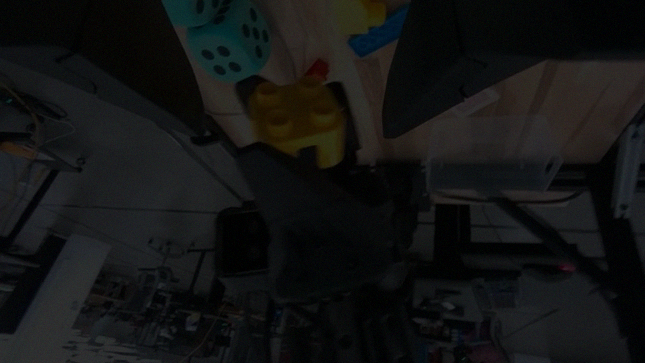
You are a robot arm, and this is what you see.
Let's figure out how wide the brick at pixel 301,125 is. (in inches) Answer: 1.4
